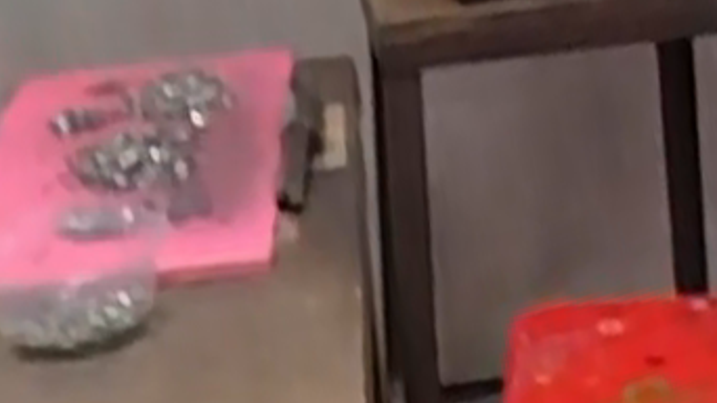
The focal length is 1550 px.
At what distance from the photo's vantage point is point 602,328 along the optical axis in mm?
1496

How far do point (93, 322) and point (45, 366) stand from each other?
52mm

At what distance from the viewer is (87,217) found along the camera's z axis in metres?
1.133

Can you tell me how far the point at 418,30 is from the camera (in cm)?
164.8

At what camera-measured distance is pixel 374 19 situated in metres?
1.657

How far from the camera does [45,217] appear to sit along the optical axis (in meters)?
1.126

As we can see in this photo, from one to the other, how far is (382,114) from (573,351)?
0.380 metres

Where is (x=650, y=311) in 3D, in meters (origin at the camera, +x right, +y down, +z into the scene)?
(0.284, 0.107, 1.502)

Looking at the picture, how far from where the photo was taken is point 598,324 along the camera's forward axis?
1501mm

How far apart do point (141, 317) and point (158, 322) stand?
1.4 centimetres

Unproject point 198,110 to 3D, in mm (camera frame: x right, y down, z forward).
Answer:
(-149, -85, 1448)

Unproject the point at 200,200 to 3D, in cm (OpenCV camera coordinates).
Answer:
(-13.1, -0.1, 128.1)

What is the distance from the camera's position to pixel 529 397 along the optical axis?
55.37 inches

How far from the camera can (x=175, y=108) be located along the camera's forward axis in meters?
1.449

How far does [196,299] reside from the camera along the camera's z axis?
101.4 cm
